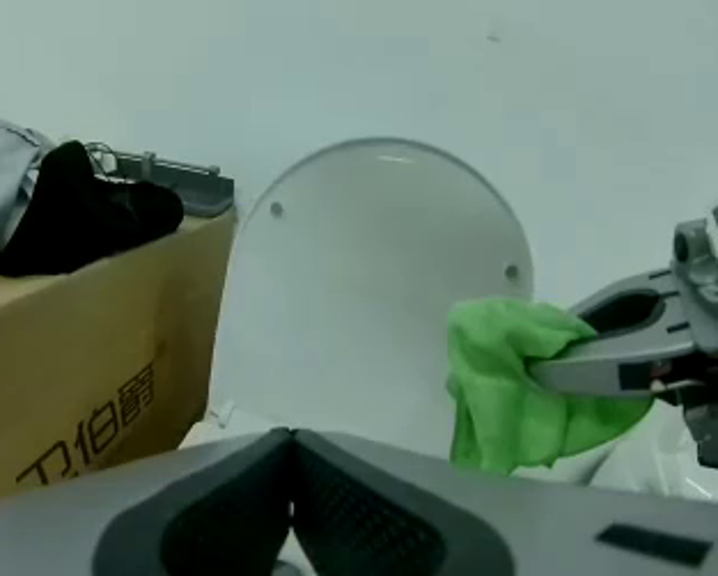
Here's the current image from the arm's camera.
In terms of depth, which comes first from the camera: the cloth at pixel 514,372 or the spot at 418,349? The cloth at pixel 514,372.
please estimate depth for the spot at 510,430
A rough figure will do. 23 cm.
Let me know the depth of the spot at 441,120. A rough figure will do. 54 cm.
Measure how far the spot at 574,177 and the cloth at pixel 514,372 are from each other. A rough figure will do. 50 cm.
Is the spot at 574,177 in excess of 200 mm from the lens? Yes.
